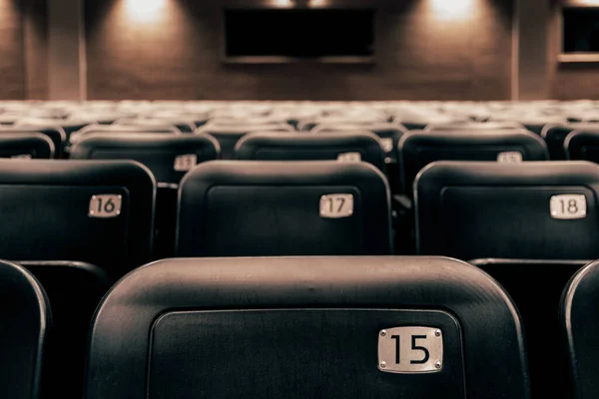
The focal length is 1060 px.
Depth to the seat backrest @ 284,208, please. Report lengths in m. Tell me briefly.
I'd say 2.1 m.

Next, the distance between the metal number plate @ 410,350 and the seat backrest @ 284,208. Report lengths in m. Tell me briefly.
About 0.8 m apart.

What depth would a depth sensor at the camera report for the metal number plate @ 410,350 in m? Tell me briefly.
The camera is 1.3 m from the metal number plate @ 410,350.

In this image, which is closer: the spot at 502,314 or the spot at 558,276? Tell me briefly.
The spot at 502,314, by the look of it.

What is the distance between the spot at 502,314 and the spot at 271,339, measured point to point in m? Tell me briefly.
Straight line: 0.3 m.

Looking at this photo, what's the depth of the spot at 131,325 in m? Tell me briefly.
Close to 1.3 m.

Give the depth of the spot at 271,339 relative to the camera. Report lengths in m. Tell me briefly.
1.3 m, roughly.

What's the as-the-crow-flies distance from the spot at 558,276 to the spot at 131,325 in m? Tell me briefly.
About 0.9 m apart.

